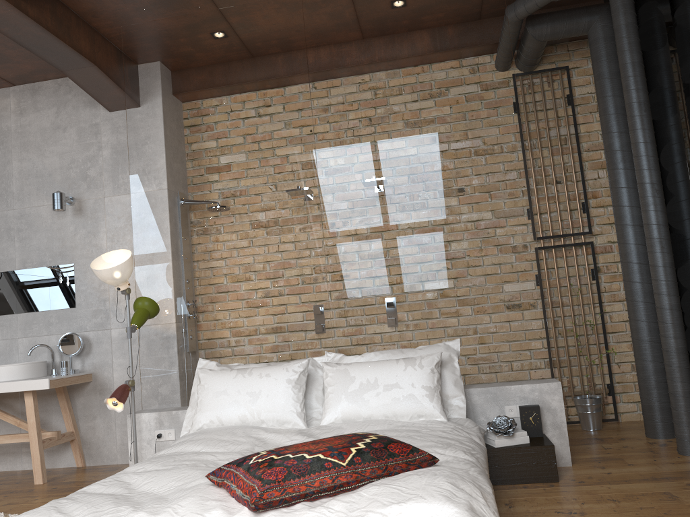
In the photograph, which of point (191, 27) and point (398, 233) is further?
point (191, 27)

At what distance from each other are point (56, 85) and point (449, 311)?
3999 mm

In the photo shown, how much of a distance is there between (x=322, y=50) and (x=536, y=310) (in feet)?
7.66

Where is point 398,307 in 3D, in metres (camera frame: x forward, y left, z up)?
(4.00, -0.36, -0.33)

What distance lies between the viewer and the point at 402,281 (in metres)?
4.02

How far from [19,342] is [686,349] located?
5.09 meters

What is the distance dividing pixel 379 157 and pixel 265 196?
33.2 inches

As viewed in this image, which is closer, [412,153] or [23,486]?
[412,153]

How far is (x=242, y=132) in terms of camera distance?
4.30 meters

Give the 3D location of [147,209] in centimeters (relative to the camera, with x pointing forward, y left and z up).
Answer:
(437, 144, 36)

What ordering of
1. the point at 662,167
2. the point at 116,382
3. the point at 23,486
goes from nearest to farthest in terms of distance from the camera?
the point at 662,167, the point at 23,486, the point at 116,382

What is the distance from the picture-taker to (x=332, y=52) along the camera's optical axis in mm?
4249

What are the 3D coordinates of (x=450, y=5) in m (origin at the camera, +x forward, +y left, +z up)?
(4.14, -0.73, 1.75)

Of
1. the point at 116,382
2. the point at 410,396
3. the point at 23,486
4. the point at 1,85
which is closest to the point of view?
the point at 410,396

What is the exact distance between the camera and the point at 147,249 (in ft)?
14.2

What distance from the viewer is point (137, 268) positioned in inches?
171

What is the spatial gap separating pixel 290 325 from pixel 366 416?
1.02 m

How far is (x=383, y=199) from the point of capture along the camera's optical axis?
4.09 metres

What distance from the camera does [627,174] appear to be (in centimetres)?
419

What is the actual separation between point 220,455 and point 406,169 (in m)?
2.24

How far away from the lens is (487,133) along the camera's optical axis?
13.2 ft

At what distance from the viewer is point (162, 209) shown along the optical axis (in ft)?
14.3

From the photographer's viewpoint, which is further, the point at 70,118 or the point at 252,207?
the point at 70,118
